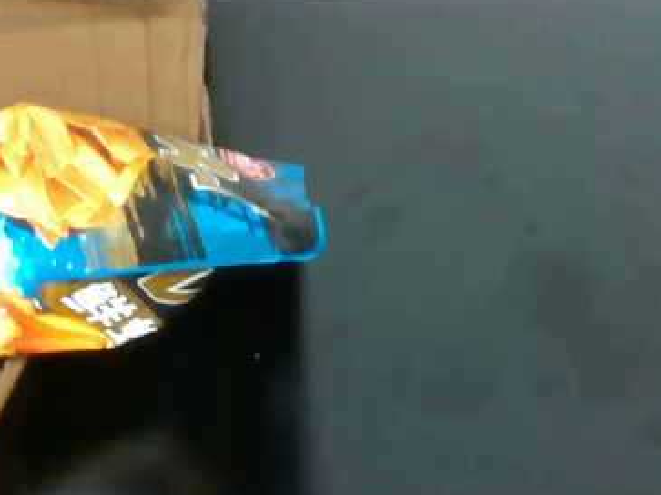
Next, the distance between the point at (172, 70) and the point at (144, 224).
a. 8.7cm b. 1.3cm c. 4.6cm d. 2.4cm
a. 8.7cm
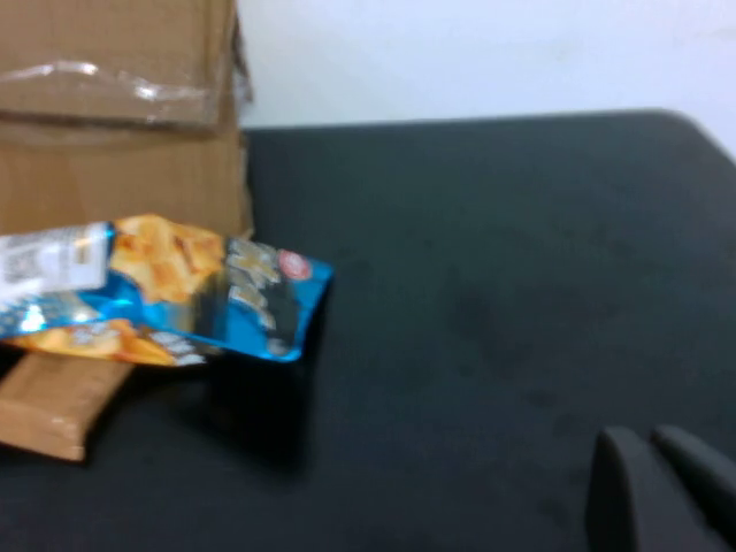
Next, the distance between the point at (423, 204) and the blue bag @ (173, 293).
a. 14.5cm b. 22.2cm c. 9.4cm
b. 22.2cm
